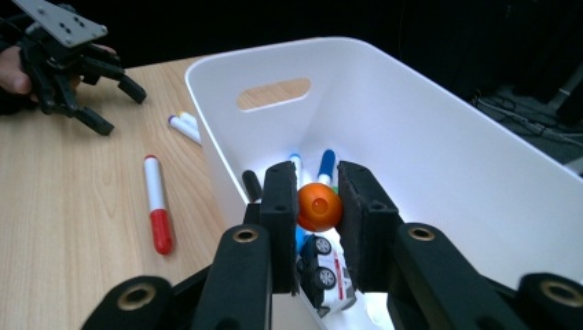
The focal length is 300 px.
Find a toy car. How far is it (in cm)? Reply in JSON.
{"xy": [325, 278], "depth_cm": 22.4}
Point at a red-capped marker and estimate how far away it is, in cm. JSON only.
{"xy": [158, 215], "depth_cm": 29.2}
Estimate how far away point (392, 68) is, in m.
0.275
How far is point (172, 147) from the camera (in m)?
0.384
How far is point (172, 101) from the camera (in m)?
0.457
